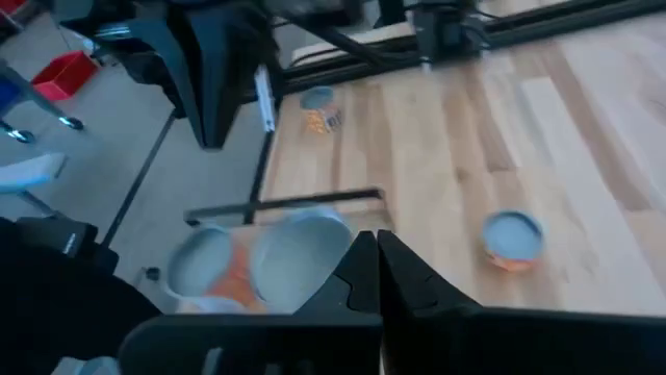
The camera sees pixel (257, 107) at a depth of 717 millimetres.
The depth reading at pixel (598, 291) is 354 millimetres.
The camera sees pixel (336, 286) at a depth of 69 millimetres.
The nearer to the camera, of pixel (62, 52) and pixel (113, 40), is pixel (113, 40).
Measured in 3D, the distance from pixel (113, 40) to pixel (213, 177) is 2000 millimetres.
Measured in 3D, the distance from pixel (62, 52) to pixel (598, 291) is 4989 millimetres.
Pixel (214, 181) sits 2098 millimetres from the camera.
